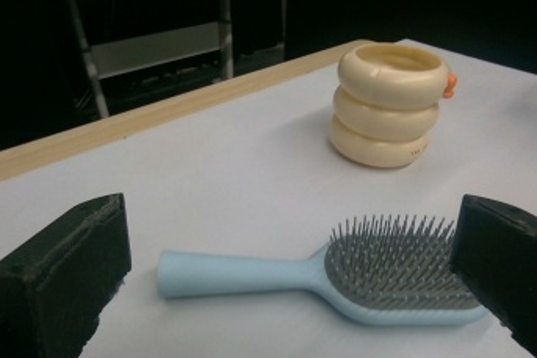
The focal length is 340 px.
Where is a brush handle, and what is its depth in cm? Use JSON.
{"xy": [196, 274], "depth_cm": 21.9}
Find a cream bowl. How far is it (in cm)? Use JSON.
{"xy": [392, 74], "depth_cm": 29.0}
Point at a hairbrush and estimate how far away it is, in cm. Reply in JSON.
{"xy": [378, 272], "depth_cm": 21.6}
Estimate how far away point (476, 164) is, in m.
0.360
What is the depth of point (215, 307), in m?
0.224
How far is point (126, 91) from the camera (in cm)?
196.3
